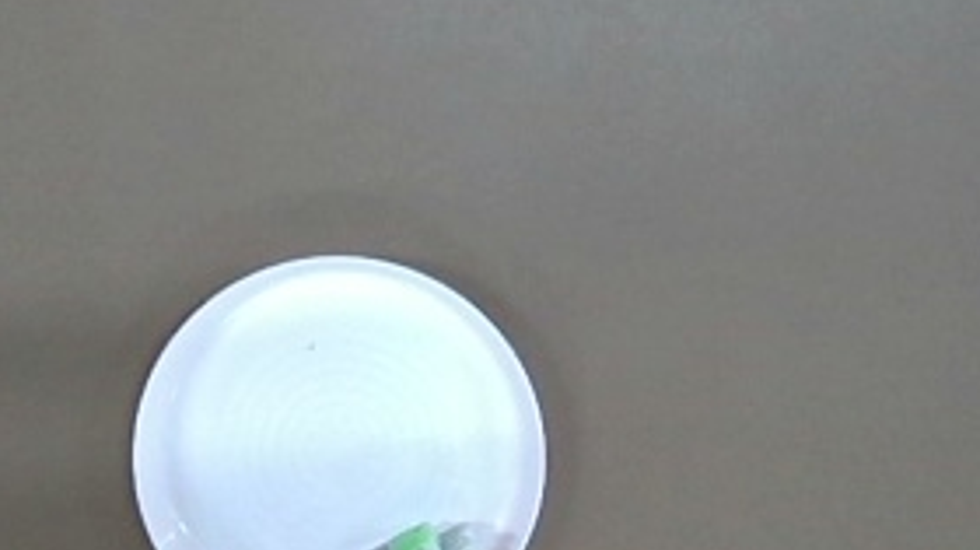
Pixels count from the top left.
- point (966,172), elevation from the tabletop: 0.0 inches
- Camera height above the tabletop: 23.9 inches
